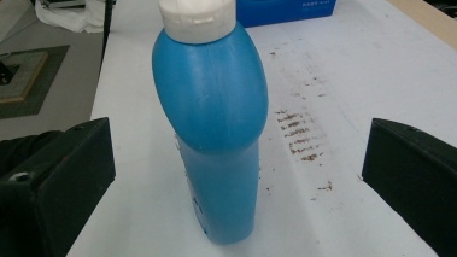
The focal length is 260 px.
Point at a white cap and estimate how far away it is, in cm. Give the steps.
Location: (198, 9)
Edge pixels: (159, 5), (234, 5)
Apparent size = 234 − 159 = 75 px
Real size ≈ 3.0 cm
Distance = focal length × real size / apparent size = 260 × 3.0 / 75 = 10.4 cm
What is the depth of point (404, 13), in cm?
43.7
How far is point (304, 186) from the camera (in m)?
0.245
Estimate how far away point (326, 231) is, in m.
0.217
